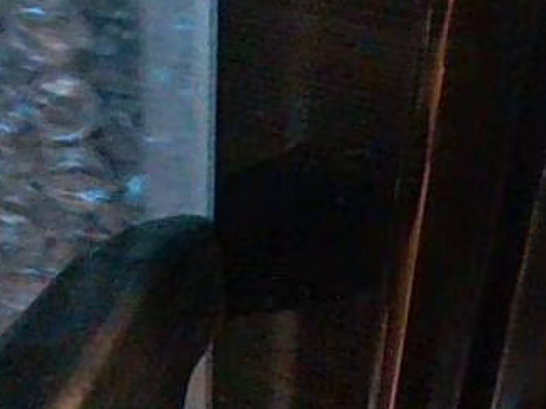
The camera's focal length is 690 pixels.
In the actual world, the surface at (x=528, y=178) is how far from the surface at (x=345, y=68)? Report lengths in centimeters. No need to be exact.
3
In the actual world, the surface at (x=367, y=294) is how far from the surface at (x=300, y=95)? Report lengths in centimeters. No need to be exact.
3
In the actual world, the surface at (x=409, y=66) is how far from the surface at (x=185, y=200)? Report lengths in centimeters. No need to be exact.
4
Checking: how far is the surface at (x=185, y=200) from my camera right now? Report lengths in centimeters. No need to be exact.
11
